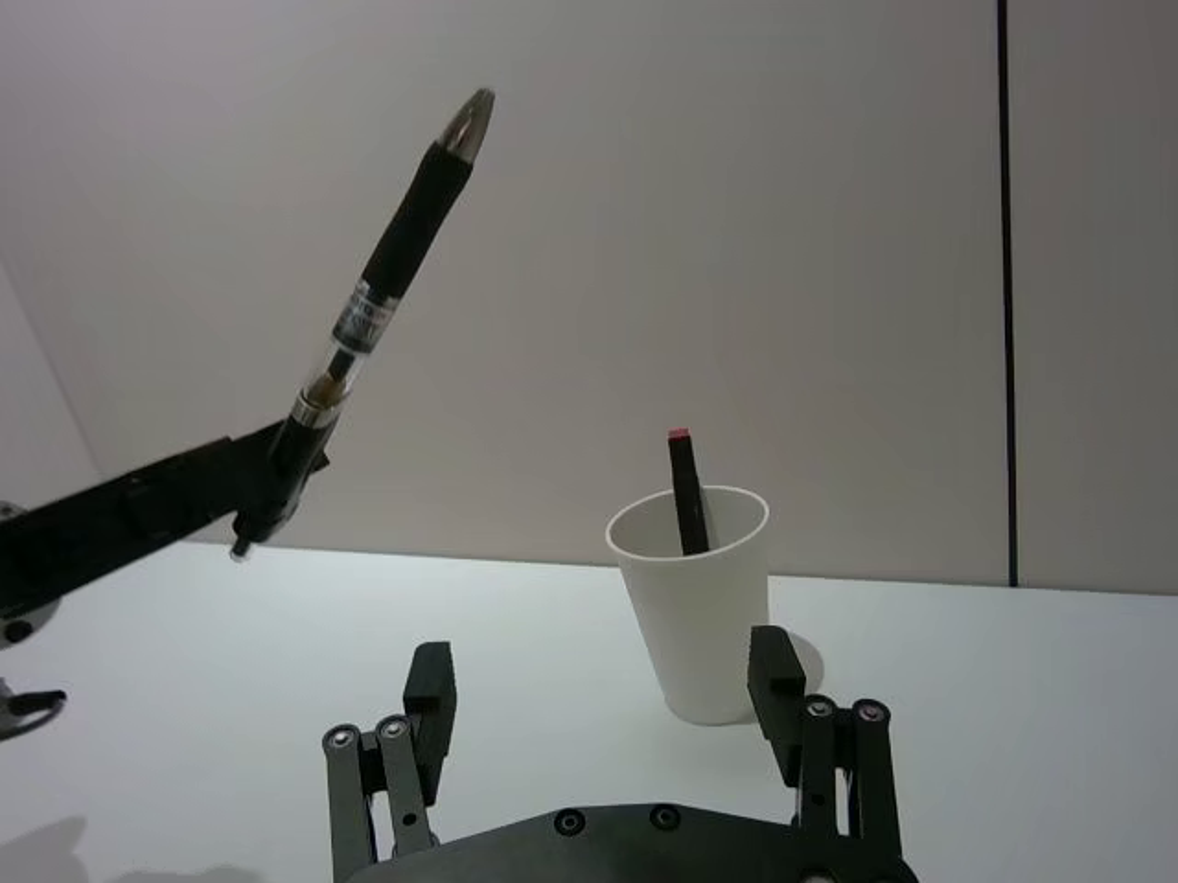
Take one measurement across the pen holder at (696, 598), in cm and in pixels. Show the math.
Physical size ≈ 6.9 cm
Edge pixels: (634, 605), (766, 605)
Size in pixels = 766 - 634 = 132 px
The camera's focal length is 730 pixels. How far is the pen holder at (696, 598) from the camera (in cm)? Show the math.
Depth = focal length * physical size / size in pixels = 730 * 6.9 / 132 = 38.2 cm
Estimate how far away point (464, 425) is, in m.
0.611
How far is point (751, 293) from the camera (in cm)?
46.2
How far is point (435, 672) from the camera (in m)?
0.154
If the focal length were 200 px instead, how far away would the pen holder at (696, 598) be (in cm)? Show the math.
Depth = focal length * physical size / size in pixels = 200 * 6.9 / 132 = 10.5 cm
